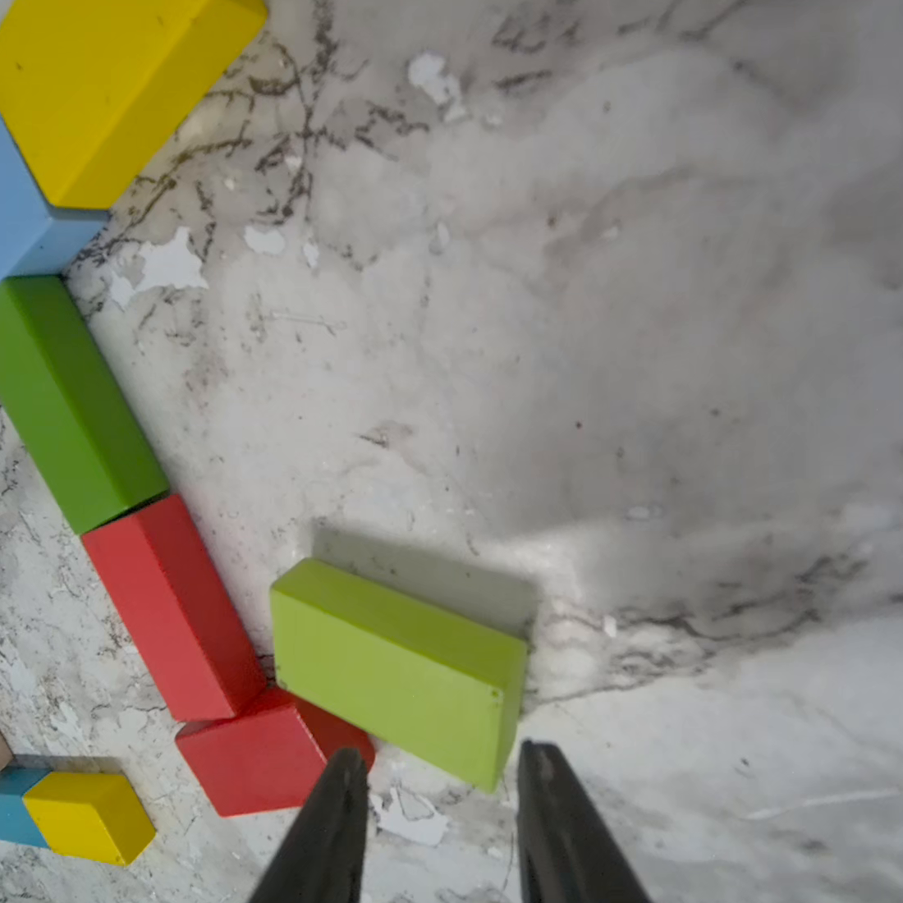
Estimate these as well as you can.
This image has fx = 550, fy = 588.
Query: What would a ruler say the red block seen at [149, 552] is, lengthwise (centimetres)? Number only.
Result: 6.0
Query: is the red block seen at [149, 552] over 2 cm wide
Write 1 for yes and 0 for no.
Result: 1
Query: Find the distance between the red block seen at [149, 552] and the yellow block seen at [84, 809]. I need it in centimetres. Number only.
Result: 14.4
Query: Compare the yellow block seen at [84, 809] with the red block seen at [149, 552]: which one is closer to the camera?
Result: red block
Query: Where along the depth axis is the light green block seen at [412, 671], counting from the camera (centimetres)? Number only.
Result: 11.6
